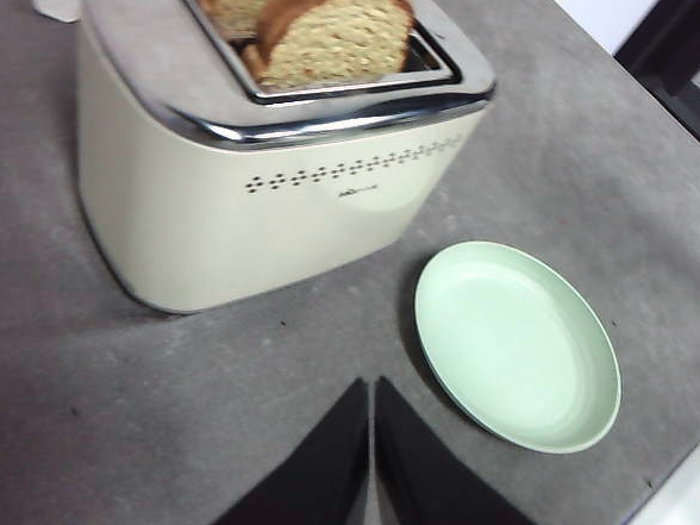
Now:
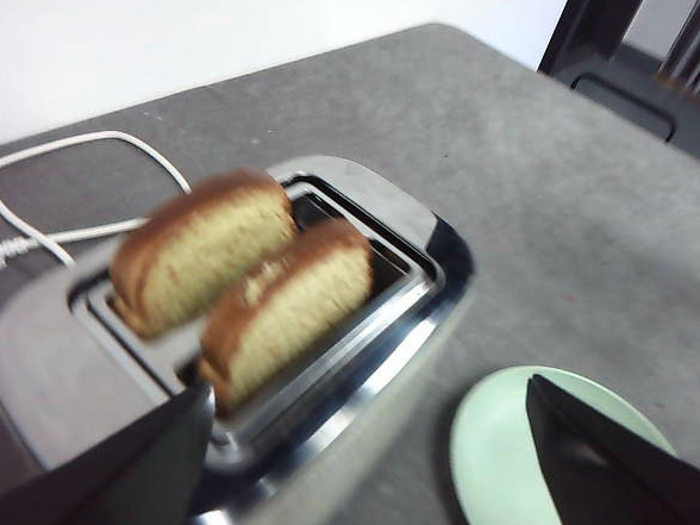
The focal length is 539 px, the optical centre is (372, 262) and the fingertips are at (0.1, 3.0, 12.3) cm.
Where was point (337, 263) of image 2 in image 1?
[384, 9]
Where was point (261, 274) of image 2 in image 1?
out of view
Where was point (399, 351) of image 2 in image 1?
[412, 102]
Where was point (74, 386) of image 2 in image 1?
[146, 16]
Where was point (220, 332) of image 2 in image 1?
[276, 10]
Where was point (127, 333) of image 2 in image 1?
[196, 7]
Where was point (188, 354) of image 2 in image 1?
[240, 39]
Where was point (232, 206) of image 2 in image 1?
out of view
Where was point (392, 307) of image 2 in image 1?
[416, 78]
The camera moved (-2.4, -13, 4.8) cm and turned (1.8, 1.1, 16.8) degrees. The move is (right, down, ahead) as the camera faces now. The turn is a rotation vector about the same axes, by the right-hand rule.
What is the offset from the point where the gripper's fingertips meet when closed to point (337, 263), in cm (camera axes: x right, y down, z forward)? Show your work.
Match in image 1: (384, 9)
Lens distortion: small
Corrected for the turn = (384, 9) rotated by (-1.8, -1.1, -16.8) degrees = (303, 38)
Parallax in y = 38 - 263 = -225 px
Pixels from centre = 38 - 262 = -224 px
Depth = (focal length · move down - pixels from centre · move ahead) / parallax = (539 · (-13) - (-224) · 4.8) / (-225) = (-7007 - (-1075.2)) / (-225) = -5931.8 / (-225) = 26.4 cm
Right of the camera = (x - centre x) · depth / focal length = (337 - 372) · 26.4 / 539 = -1.7 cm
Down from the camera = (y - centre y) · depth / focal length = (263 - 262) · 26.4 / 539 = 0.0 cm
From the fingertips = (right, down, depth) - fingertips = (-1.7, 0.0, 26.4) - (0.1, 3.0, 12.3) = (-1.8, -3.0, 14.1) cm
If I closed now, would that point be between the fingertips? no
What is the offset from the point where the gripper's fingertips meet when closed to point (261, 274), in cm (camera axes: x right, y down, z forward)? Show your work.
Match in image 1: out of view, so can't triangulate
Depth by eye ≈ 23.7 cm
Right of the camera = (x - centre x) · depth / focal length = (261 - 372) · 23.7 / 539 = -4.9 cm
Down from the camera = (y - centre y) · depth / focal length = (274 - 262) · 23.7 / 539 = 0.5 cm
From the fingertips = (right, down, depth) - fingertips = (-4.9, 0.5, 23.7) - (0.1, 3.0, 12.3) = (-5.0, -2.5, 11.4) cm
If I closed now, would that point be between the fingertips? no
